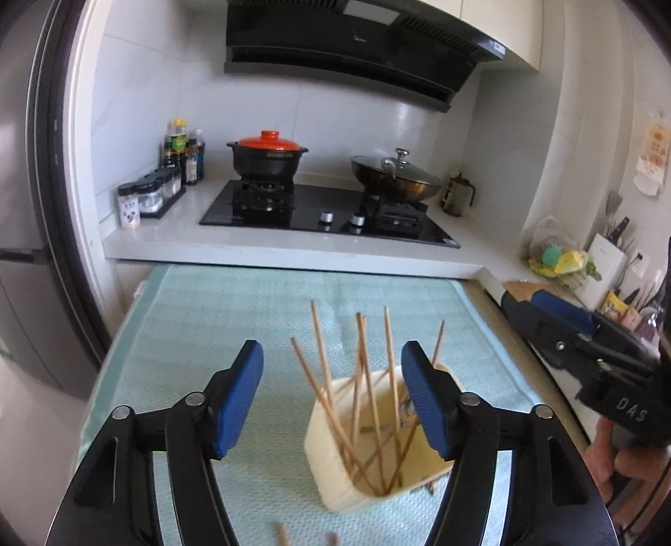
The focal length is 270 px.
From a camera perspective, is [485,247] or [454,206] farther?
[454,206]

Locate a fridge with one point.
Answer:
[18,205]

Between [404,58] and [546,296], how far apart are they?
3.150ft

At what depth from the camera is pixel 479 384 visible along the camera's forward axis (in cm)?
42.3

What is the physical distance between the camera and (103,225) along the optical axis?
473 mm

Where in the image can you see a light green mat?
[228,319]

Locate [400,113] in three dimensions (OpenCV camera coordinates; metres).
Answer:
(0.278, -0.673, 0.981)

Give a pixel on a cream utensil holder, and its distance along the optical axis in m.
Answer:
[333,464], 0.193 m

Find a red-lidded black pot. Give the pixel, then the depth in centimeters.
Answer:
(267, 155), 68.7 centimeters

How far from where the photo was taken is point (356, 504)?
170 millimetres

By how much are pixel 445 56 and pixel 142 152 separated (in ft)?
3.539

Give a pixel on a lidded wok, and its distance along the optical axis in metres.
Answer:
(396, 179), 0.729 metres

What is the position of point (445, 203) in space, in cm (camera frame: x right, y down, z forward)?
(50.1, -31.5, 113.1)

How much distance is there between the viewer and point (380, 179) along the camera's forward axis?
0.759 meters

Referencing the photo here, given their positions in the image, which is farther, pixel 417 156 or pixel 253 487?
pixel 417 156

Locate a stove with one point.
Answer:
[328, 210]

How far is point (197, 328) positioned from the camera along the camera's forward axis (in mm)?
421

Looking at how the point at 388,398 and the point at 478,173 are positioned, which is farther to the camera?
the point at 478,173

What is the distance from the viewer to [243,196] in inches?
29.17

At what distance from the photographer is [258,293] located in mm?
530

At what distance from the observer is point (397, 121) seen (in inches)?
39.35

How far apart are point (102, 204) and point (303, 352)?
1.947 ft

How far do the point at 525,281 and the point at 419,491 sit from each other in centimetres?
64.5
